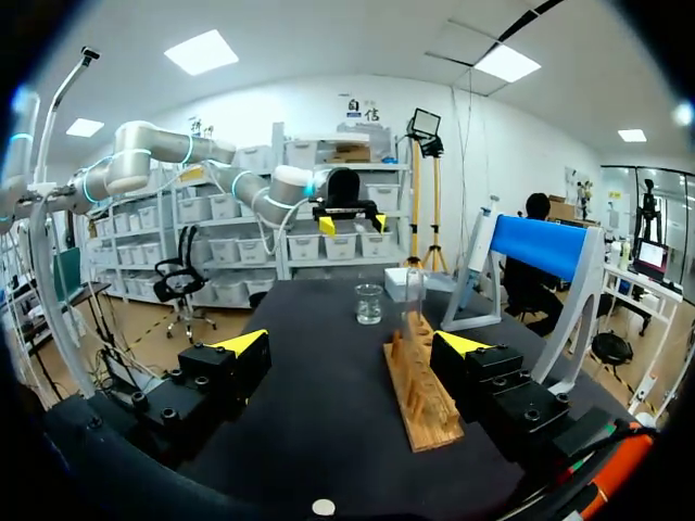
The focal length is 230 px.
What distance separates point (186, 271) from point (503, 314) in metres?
1.99

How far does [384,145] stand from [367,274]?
4.609 feet

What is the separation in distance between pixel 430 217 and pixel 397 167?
0.84 meters

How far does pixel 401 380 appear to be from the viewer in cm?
31.8

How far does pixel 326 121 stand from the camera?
2213mm

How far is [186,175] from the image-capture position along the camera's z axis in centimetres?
179.5

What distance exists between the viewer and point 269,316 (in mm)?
576

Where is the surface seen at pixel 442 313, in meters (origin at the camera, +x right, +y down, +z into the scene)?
(0.240, 0.157, 0.561)

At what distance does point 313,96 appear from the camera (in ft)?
7.01

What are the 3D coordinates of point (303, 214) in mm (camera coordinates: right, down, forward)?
(-416, -340, 1926)

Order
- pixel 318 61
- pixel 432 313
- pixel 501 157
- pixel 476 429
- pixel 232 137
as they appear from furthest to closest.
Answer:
pixel 501 157, pixel 232 137, pixel 318 61, pixel 432 313, pixel 476 429

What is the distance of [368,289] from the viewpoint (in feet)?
1.83

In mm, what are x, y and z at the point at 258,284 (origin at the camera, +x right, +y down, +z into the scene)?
(-884, 296, 2048)

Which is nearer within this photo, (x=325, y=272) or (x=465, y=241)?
(x=325, y=272)

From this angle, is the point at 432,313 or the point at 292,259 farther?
the point at 292,259

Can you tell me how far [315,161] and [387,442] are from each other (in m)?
2.17

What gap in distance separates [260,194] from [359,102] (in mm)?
2231

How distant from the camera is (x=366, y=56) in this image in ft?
5.72

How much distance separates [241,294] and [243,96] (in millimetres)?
2314

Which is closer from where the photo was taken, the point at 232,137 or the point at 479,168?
the point at 232,137

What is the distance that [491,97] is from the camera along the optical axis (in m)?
2.20

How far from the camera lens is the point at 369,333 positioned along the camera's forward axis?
492 millimetres

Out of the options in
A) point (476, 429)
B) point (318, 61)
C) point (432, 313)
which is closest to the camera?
point (476, 429)
